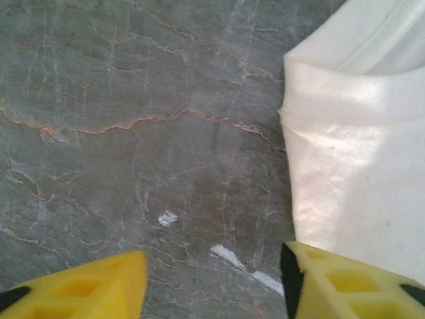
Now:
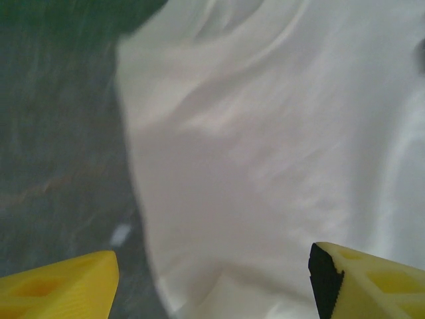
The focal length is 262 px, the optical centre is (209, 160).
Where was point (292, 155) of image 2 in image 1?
out of view
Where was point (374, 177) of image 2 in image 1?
out of view
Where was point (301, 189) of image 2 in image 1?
out of view
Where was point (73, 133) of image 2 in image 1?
[179, 59]
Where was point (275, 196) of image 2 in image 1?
out of view
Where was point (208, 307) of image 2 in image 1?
out of view
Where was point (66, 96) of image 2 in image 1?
[182, 10]
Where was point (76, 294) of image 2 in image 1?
on the gripper
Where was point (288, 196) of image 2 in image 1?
out of view
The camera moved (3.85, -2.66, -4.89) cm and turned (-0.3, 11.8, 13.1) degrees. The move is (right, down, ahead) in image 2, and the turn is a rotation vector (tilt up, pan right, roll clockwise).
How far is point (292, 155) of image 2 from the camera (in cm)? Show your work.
Same point in image 1: out of view, so can't triangulate
Estimated depth ≈ 18.0 cm
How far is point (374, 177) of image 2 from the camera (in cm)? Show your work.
Same point in image 1: out of view, so can't triangulate
Estimated depth ≈ 18.2 cm
